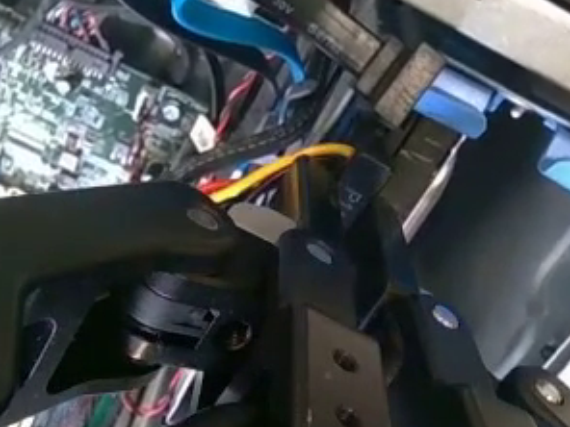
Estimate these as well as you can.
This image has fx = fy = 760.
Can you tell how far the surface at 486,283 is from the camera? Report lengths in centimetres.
21.6 cm
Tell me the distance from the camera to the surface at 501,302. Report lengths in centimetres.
20.8 cm
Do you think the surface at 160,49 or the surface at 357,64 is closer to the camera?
the surface at 357,64
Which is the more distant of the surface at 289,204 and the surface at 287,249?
the surface at 289,204
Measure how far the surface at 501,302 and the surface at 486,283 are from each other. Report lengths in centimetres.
1.0 cm
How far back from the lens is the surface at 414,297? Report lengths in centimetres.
12.1 cm
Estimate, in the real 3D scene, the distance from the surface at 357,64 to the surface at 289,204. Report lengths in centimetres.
3.1 cm
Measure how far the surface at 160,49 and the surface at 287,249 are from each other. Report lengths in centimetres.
19.6 cm
